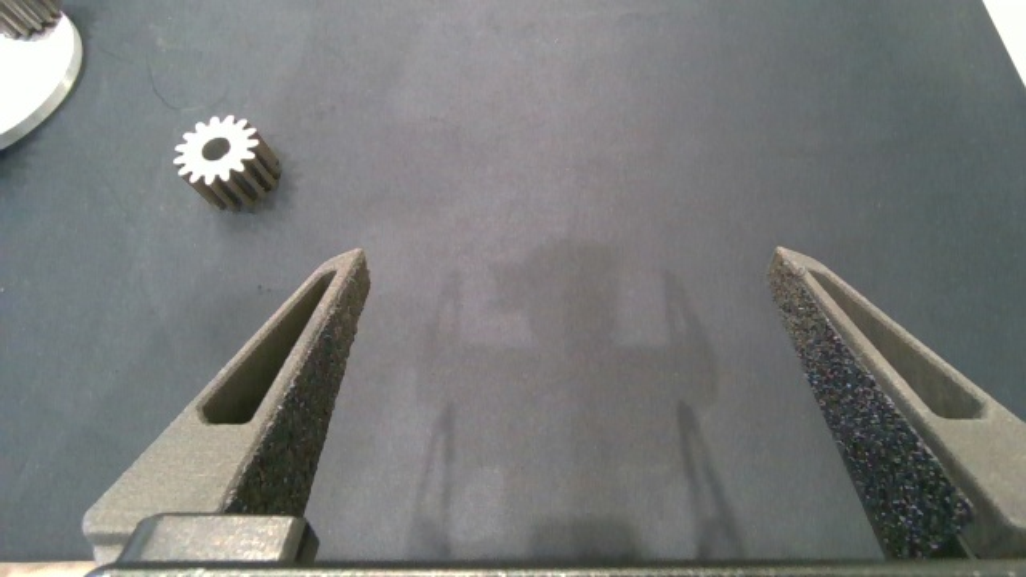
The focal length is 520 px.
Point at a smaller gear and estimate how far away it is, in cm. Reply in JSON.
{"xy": [226, 159], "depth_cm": 25.5}
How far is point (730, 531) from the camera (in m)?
0.206
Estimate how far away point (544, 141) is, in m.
0.283
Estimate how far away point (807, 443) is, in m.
0.218
